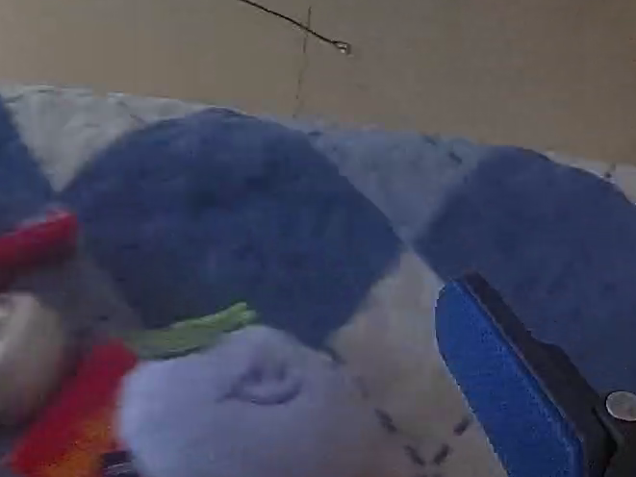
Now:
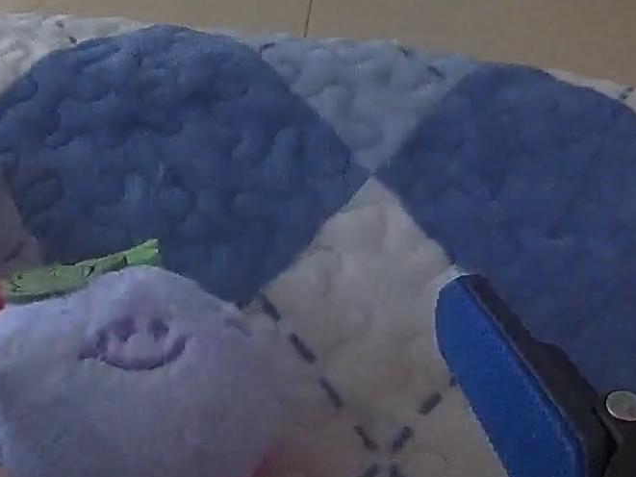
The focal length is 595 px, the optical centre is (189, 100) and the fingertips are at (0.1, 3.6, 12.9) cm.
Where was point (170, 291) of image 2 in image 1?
[281, 345]
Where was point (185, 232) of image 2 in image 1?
[259, 295]
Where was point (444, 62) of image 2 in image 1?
[461, 148]
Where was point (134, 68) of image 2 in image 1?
[201, 151]
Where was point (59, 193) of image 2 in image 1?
[143, 261]
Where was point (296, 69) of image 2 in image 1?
[343, 156]
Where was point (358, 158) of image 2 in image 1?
[398, 232]
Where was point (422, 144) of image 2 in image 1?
[448, 220]
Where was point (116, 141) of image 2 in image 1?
[193, 217]
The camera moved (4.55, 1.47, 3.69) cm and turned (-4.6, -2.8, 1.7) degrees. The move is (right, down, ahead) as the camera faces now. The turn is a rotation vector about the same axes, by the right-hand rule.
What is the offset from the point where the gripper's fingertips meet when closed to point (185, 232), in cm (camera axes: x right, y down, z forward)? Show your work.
Match in image 1: (259, 295)
Lens distortion: small
With the camera's turn undone = (259, 295) rotated by (4.6, 2.8, -1.7) degrees = (292, 242)
Shift in x = 292 − 185 = 107 px
Pixels from centre = 292 − 189 = 103 px
Depth = (focal length × move right − pixels from centre × move ahead) / shift = (595 × 4.55 − 103 × 3.69) / 107 = (2707.25 − 380.07) / 107 = 2327.18 / 107 = 21.7 cm
Right of the camera = (x − centre x) × depth / focal length = (185 − 189) × 21.7 / 595 = -0.1 cm
Down from the camera = (y − centre y) × depth / focal length = (232 − 100) × 21.7 / 595 = 4.8 cm
Offset = (right, down, depth) − fingertips = (-0.1, 4.8, 21.7) − (0.1, 3.6, 12.9) = (-0.2, 1.2, 8.8) cm
Would the fingertips close on that exact spot? no
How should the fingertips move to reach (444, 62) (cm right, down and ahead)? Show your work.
Match in image 1: (461, 148)
Lens distortion: too large to triangulate
Depth ≈ 24.7 cm
Right of the camera ≈ 11.3 cm
Down from the camera ≈ -1.7 cm
Offset = (right, down, depth) − fingertips = (11.3, -1.7, 24.7) − (0.1, 3.6, 12.9) = (11.2, -5.3, 11.8) cm
Would the fingertips close on that exact spot? no
